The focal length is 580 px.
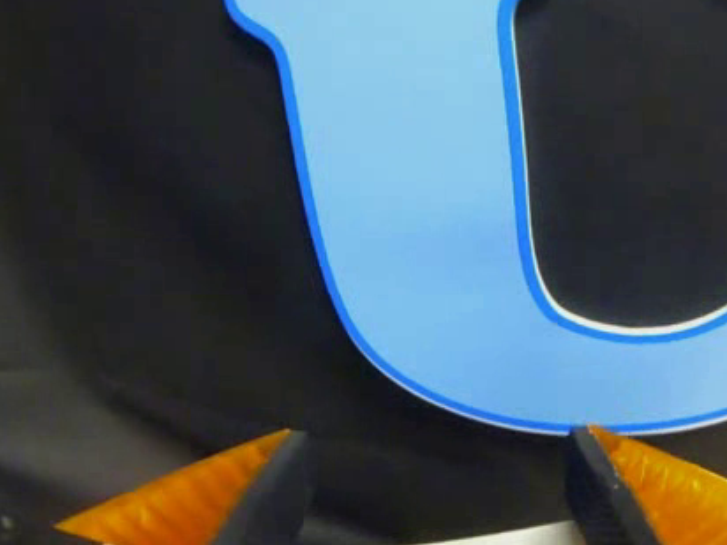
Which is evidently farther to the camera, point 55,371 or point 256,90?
point 55,371

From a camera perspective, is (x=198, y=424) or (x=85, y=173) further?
(x=198, y=424)

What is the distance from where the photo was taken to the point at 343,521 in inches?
18.11

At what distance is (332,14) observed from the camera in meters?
0.23

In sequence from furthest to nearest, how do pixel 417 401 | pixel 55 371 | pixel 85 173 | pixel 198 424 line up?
pixel 55 371 → pixel 198 424 → pixel 85 173 → pixel 417 401

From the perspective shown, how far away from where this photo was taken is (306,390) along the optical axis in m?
0.36

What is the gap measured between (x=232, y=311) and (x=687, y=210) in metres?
0.27

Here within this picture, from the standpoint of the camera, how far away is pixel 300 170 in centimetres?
27.4

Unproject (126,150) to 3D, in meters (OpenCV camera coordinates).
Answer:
(-0.155, -0.082, 0.333)

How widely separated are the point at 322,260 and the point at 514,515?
25.1 centimetres

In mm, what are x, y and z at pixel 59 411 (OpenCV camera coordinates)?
(-312, 174, 505)

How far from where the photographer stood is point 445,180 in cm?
24.6

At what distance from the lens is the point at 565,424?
0.902 feet

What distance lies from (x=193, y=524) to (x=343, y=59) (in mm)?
218

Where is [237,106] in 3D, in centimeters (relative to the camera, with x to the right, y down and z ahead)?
(-6.8, -9.5, 27.7)

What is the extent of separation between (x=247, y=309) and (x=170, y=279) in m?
0.07

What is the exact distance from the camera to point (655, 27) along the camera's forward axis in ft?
0.58

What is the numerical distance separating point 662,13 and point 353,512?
1.491 feet

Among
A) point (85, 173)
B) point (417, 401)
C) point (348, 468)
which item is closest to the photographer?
point (417, 401)

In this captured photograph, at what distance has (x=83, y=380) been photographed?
50.0 centimetres

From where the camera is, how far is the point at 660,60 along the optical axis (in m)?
0.18

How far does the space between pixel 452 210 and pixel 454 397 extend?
119mm

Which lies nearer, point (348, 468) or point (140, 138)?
point (140, 138)
